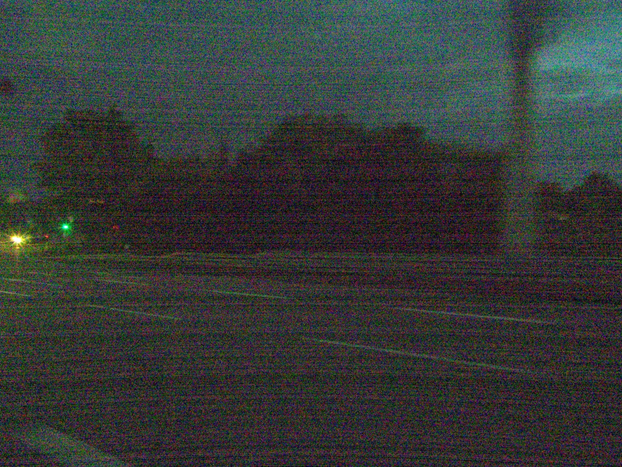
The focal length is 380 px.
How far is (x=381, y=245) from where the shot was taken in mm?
17481

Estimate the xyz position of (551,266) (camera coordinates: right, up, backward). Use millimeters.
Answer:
(6898, -912, -11316)

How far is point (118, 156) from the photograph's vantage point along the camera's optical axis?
110 ft

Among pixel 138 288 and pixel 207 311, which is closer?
pixel 207 311

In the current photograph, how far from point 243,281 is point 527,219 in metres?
10.0

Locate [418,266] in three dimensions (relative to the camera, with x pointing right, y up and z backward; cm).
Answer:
(362, -108, -1304)

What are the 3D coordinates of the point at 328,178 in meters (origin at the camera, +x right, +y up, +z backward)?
(0.99, 3.00, -21.96)

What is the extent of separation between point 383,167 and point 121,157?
26.1 metres

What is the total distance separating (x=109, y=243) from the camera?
30503mm

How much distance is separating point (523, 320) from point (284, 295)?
5.80m

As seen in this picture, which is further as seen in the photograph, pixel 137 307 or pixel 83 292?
pixel 83 292

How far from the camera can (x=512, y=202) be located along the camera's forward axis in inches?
489

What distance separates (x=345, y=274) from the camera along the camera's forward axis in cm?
1681

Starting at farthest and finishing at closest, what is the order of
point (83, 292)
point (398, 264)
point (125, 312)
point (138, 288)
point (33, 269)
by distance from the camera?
1. point (33, 269)
2. point (398, 264)
3. point (138, 288)
4. point (83, 292)
5. point (125, 312)

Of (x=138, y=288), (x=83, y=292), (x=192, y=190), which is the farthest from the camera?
(x=192, y=190)

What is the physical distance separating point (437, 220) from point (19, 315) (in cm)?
1416

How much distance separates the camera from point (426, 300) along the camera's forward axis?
34.1ft

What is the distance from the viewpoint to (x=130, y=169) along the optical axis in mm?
35253

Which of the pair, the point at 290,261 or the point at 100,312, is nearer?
the point at 100,312

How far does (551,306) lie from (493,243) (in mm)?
5466

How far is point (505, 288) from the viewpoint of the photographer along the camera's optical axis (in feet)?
39.5

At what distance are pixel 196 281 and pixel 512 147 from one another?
11.8 metres

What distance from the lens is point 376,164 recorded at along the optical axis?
18.1 m
